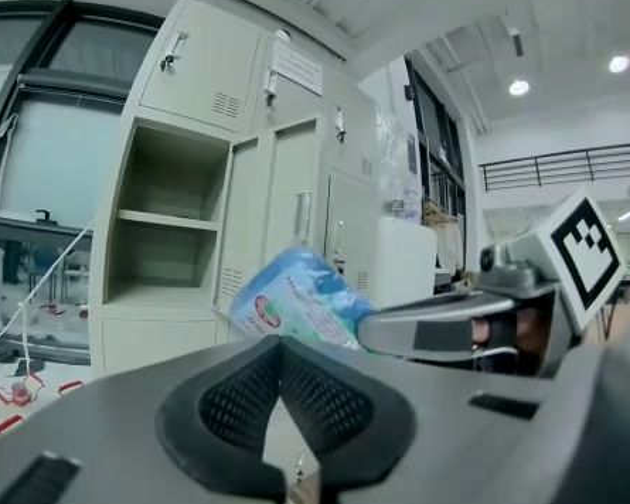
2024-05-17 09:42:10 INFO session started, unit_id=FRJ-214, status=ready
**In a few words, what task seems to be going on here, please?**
Handling a packet near open lockers

**Order the packet located at (300, 299) and the point at (365, 72) by distance to the camera: which is closest?**
packet located at (300, 299)

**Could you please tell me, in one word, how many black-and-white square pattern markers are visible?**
One

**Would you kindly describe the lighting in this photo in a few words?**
Bright indoor lighting from above

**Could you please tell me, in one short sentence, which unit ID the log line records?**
The log line records the unit ID FRJ-214.

